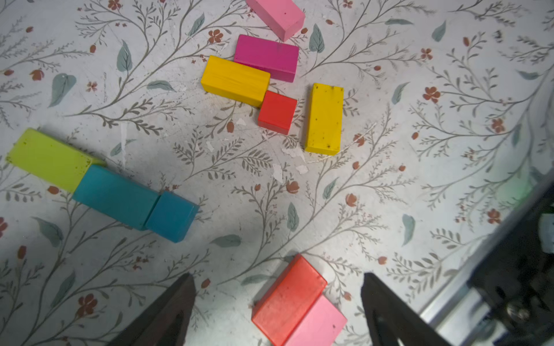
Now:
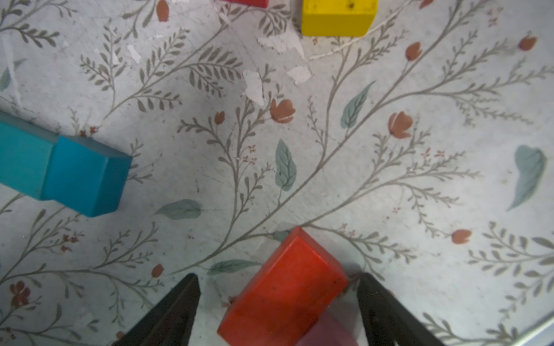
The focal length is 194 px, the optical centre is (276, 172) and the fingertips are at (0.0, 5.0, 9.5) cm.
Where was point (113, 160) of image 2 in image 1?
[194, 207]
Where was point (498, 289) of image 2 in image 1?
[401, 290]
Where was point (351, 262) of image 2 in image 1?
[327, 275]
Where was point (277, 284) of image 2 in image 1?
[289, 285]
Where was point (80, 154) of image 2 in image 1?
[176, 203]
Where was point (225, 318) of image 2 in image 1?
[256, 310]
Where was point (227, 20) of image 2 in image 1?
[266, 137]
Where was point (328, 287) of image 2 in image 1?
[317, 286]
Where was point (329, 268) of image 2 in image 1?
[317, 275]
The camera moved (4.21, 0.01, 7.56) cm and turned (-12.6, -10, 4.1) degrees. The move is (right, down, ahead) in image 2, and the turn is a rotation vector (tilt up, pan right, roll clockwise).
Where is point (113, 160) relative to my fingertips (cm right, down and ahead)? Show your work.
Match in image 1: (194, 207)
Lens distortion: small
With the camera's turn undone = (194, 207) rotated by (12.6, 10, -4.1) degrees = (234, 167)
Parallax in x = 234 - 113 = 121 px
Pixels from centre = 234 - 276 = -42 px
Depth = (focal length · move right - pixels from centre · move ahead) / parallax = (194 · 4.21 - (-42) · 7.56) / 121 = (816.74 - (-317.52)) / 121 = 1134.26 / 121 = 9.4 cm
Right of the camera = (x - centre x) · depth / focal length = (113 - 276) · 9.4 / 194 = -7.9 cm
Down from the camera = (y - centre y) · depth / focal length = (160 - 172) · 9.4 / 194 = -0.6 cm
Offset = (right, down, depth) - fingertips = (-7.9, -0.6, 9.4) - (0.0, 5.0, 9.5) = (-7.9, -5.6, -0.1) cm
Is that point where the fingertips would close? no
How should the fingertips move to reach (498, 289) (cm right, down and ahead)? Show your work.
Match in image 1: (401, 290)
Lens distortion: small
With the camera's turn undone = (401, 290) rotated by (12.6, 10, -4.1) degrees = (446, 239)
Parallax in x = 446 - 498 = -52 px
Pixels from centre = 446 - 276 = 170 px
Depth = (focal length · move right - pixels from centre · move ahead) / parallax = (194 · 4.21 - 170 · 7.56) / (-52) = (816.74 - 1285.2) / (-52) = -468.46 / (-52) = 9.0 cm
Right of the camera ≈ 10.3 cm
Down from the camera ≈ 5.0 cm
Offset = (right, down, depth) - fingertips = (10.3, 5.0, 9.0) - (0.0, 5.0, 9.5) = (10.3, 0.0, -0.5) cm
Is that point where the fingertips would close? no
